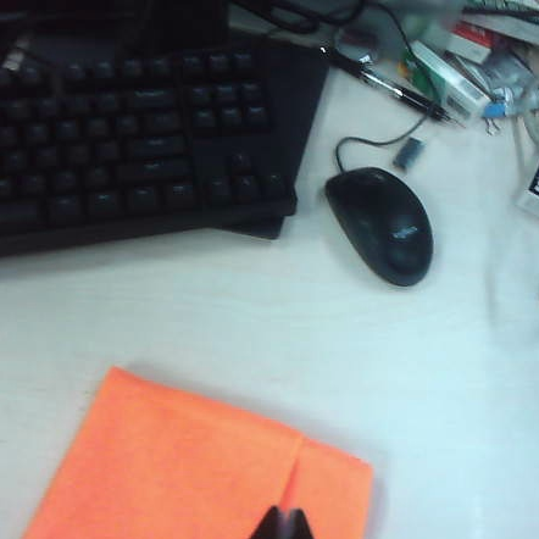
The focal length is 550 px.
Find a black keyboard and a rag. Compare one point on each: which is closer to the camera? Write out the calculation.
Black keyboard: pixel (99, 122), depth: about 38.4 cm
Rag: pixel (184, 489), depth: about 31.6 cm
Depths: 31.6 < 38.4
Answer: rag
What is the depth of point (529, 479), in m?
0.373
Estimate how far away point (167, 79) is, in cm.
40.8
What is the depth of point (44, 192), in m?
0.362
